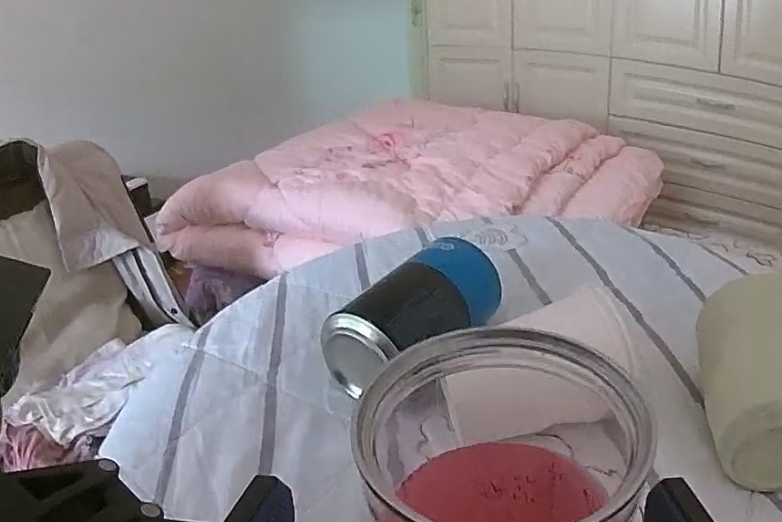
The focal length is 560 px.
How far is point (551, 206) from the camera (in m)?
1.126
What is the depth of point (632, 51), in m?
1.704
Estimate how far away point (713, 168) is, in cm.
176.8
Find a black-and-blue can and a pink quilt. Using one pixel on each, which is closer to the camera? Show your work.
Black-and-blue can: pixel (448, 288), depth ≈ 32.4 cm
Pink quilt: pixel (403, 165), depth ≈ 120.5 cm
Comparison: 32.4 < 120.5
Answer: black-and-blue can
